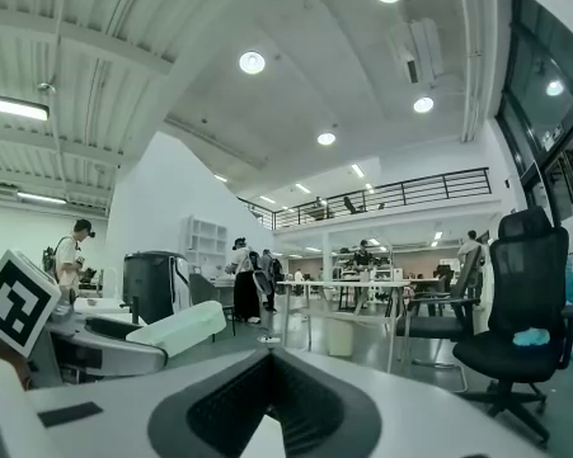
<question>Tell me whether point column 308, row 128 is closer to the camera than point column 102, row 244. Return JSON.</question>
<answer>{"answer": false}</answer>
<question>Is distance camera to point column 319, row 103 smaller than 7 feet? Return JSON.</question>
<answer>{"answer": false}</answer>
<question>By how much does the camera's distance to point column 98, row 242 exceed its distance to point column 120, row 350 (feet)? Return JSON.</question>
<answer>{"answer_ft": 10.0}</answer>
